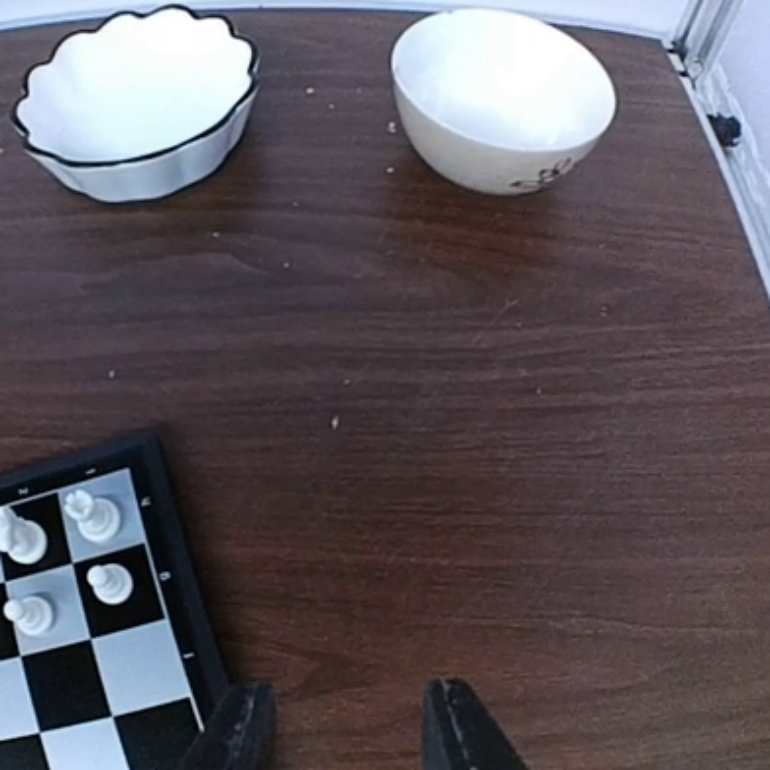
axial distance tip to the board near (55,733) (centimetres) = 7.3
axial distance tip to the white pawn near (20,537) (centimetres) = 12.1
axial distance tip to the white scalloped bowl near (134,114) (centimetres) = 33.5
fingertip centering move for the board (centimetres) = 11.0 left and 13.0 down
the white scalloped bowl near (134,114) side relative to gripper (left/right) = left
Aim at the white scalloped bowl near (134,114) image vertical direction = up
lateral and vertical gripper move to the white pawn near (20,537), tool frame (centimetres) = 12.5 left and 7.0 down
